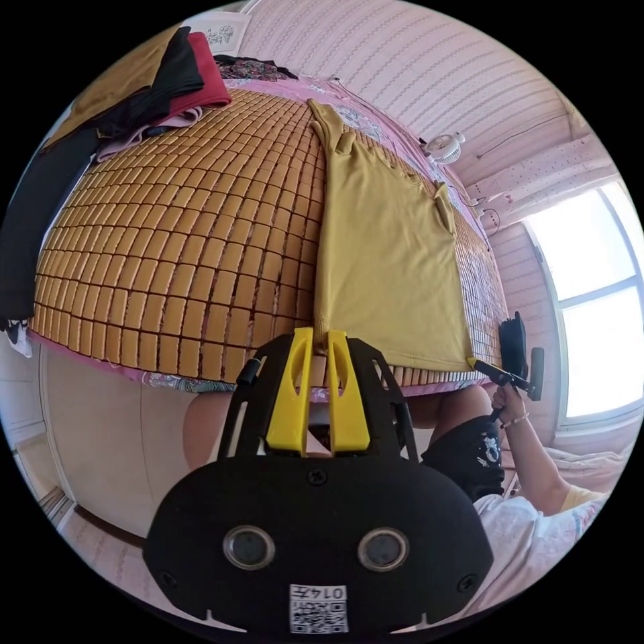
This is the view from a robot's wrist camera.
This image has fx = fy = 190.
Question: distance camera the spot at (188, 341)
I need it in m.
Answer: 0.161 m

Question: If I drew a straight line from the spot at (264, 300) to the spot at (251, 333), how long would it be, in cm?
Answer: 4.0 cm

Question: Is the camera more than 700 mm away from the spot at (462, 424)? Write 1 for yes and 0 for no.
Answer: 0

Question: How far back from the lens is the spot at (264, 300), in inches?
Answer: 8.0 in

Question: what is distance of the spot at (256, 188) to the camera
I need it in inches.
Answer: 8.7 in

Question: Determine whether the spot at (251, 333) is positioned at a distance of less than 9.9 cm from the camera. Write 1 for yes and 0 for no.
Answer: 0

